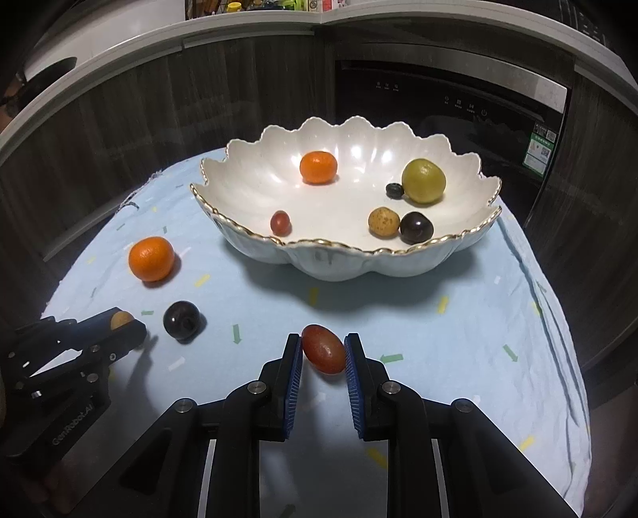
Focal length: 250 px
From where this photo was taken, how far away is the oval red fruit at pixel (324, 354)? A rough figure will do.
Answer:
Maybe 11 centimeters.
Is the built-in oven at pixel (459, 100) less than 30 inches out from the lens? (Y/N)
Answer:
Y
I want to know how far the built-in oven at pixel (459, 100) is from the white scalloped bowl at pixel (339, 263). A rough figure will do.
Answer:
45 centimeters or so.
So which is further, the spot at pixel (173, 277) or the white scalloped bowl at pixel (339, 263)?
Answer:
Looks like the spot at pixel (173, 277).
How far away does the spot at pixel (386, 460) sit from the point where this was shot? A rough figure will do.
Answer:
Somewhere near 10 centimeters.
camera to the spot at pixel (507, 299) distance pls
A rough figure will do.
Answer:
Somewhere near 16 centimeters.
